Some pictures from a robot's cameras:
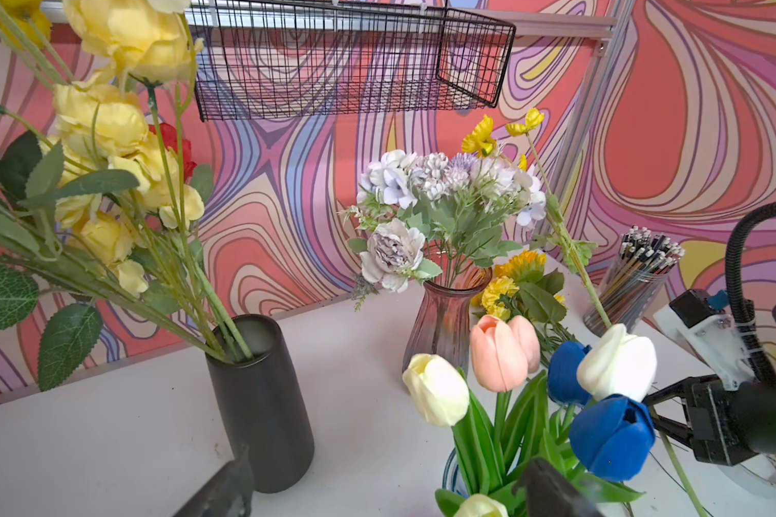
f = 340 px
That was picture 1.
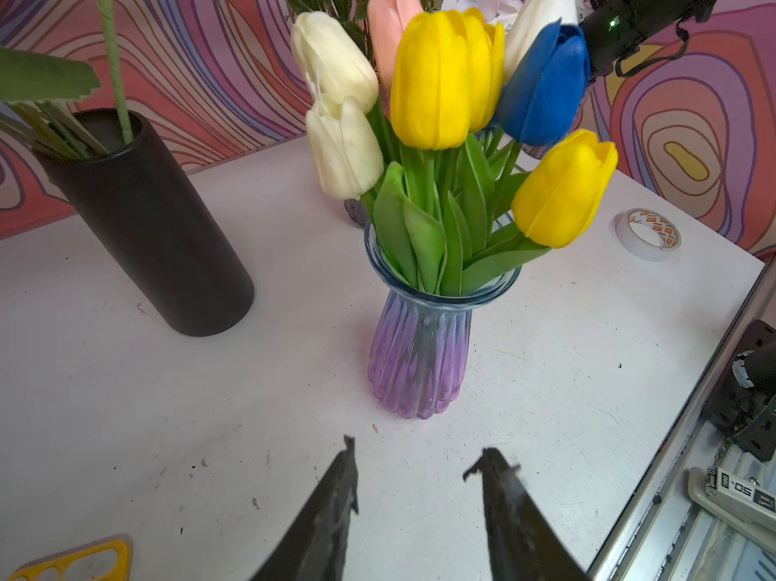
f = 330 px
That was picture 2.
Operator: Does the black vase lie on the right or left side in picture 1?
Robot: Left.
